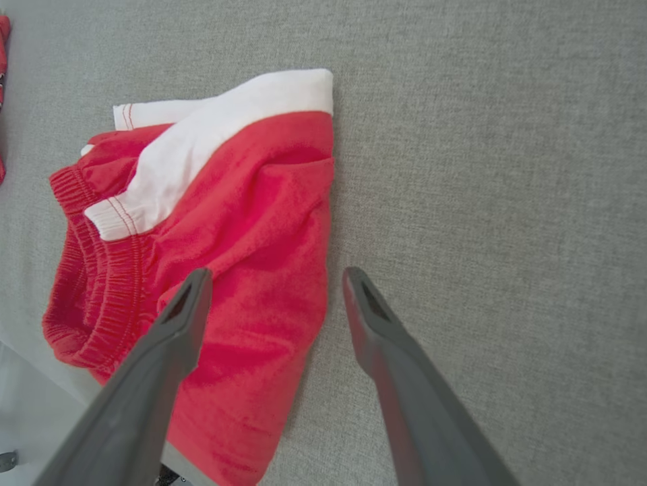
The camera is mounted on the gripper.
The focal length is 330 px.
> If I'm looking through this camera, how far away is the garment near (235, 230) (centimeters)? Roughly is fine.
14 cm
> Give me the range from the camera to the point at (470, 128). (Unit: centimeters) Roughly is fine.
14 cm
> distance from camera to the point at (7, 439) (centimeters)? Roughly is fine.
76 cm
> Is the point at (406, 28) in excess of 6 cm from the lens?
yes
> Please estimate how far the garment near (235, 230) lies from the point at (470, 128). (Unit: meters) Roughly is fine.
0.10 m
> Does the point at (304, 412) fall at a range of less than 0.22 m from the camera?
yes
